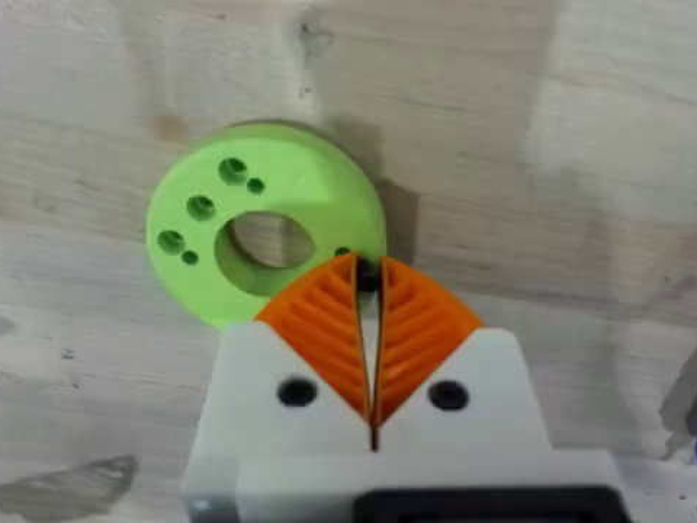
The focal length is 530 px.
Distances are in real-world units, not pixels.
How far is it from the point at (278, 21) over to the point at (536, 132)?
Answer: Taking depth into account, the point at (278, 21) and the point at (536, 132) are 9.6 centimetres apart.
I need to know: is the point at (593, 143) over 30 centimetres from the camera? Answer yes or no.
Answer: No.
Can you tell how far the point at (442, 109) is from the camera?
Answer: The depth of the point at (442, 109) is 18.4 centimetres.
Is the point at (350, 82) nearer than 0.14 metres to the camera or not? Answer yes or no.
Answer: No.
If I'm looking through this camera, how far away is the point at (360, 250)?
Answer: In this image, the depth of the point at (360, 250) is roughly 19.5 centimetres.
